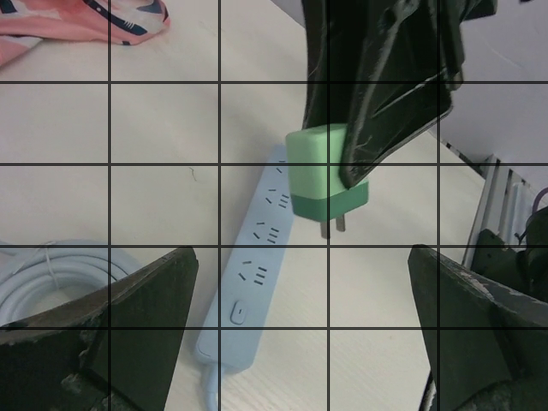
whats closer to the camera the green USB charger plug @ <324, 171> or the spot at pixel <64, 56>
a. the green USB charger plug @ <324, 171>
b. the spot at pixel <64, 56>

a

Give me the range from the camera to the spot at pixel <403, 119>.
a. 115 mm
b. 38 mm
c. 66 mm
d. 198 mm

d

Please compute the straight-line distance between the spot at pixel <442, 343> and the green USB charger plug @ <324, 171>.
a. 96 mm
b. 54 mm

a

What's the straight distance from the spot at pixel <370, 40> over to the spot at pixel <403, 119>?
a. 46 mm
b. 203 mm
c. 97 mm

a

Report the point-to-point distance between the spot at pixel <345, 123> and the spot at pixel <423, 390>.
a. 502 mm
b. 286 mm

b

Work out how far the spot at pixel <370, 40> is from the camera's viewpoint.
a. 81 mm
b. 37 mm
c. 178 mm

c

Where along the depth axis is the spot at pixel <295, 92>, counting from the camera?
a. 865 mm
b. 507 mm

b

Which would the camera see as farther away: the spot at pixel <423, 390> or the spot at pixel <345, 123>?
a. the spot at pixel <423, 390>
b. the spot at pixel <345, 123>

a

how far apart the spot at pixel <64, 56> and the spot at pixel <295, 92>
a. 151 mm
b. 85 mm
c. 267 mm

c

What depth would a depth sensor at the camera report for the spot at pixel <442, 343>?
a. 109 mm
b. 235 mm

a

